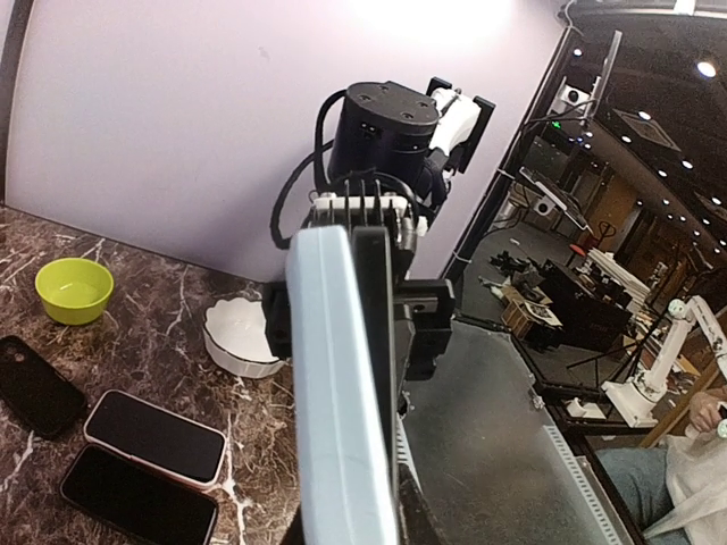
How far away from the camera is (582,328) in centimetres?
324.2

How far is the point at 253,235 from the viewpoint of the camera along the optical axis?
29.17 inches

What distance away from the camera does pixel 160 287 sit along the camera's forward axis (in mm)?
578

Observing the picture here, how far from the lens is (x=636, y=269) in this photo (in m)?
4.31

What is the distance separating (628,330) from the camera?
11.183 feet

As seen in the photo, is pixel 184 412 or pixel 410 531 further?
pixel 184 412

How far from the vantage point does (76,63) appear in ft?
1.71

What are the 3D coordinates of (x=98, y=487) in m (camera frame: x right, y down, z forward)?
(-0.239, 0.200, 0.272)

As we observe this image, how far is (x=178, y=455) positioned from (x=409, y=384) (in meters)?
0.39

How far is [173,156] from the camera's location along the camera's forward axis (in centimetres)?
63.9

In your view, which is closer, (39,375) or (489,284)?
(39,375)

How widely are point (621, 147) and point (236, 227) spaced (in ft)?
18.19

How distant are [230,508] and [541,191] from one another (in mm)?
727

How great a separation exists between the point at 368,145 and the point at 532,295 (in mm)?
3627

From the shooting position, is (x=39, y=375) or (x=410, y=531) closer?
(x=410, y=531)

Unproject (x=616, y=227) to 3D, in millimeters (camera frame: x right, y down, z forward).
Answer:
(3588, -632, 4483)

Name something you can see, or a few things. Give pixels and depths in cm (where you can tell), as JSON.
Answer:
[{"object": "small black case", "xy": [38, 386], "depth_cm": 32.4}, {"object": "lime bowl", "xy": [74, 290], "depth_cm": 45.4}, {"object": "pale blue phone case", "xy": [329, 386]}]

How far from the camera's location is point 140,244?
71.0 centimetres
